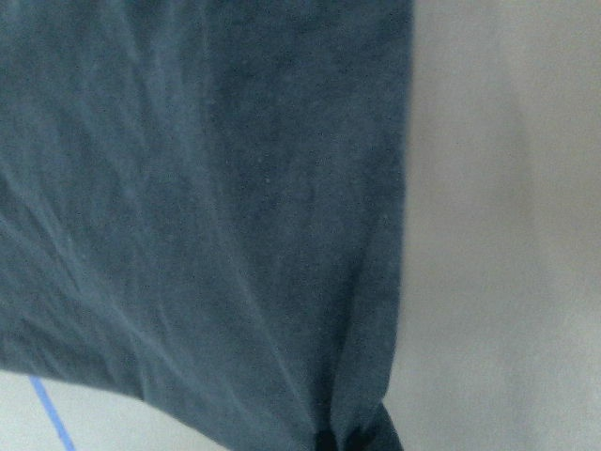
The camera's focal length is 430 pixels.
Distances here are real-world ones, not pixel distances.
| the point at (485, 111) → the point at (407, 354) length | 4.1 in |
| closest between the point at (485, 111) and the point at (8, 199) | the point at (485, 111) |
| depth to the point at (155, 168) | 7.9 in |
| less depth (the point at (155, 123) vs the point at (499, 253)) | the point at (499, 253) |
